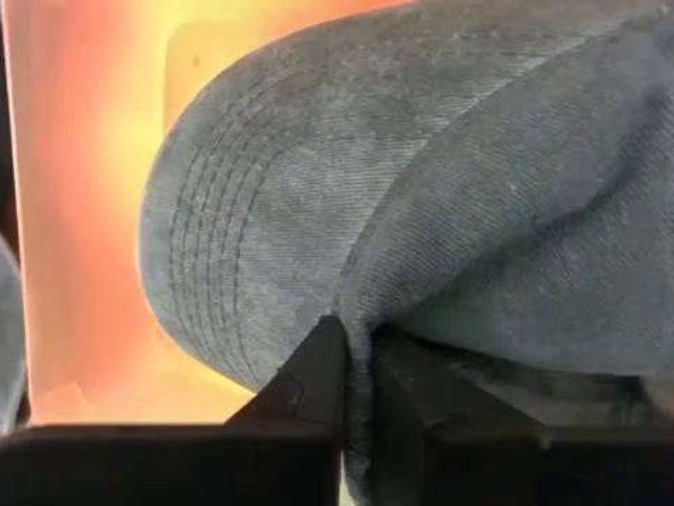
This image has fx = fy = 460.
How far back from the lens is the orange tray at (77, 167)?
A: 11.8 cm
B: 5.9 cm
C: 8.4 cm
D: 16.6 cm
D: 16.6 cm
How far back from the lens is the crown at (360, 304)?
A: 8.9 cm
B: 4.9 cm
A: 8.9 cm
How far back from the lens is the spot at pixel (635, 79)?
A: 4.0 cm
B: 8.6 cm
C: 1.9 cm
D: 18.5 cm
B: 8.6 cm
How far back from the lens is the spot at pixel (91, 208)?
A: 37.4 cm
B: 17.5 cm
C: 79.8 cm
D: 8.2 cm
B: 17.5 cm
How far back from the lens is the spot at pixel (660, 228)?
A: 32.5 cm
B: 9.3 cm
C: 17.3 cm
B: 9.3 cm
How far back from the lens is the spot at pixel (538, 312)?
A: 2.1 cm
B: 1.0 cm
C: 4.5 cm
D: 9.7 cm
D: 9.7 cm
Camera distance of the spot at pixel (299, 149)?
A: 4.8 cm
B: 10.1 cm
B: 10.1 cm
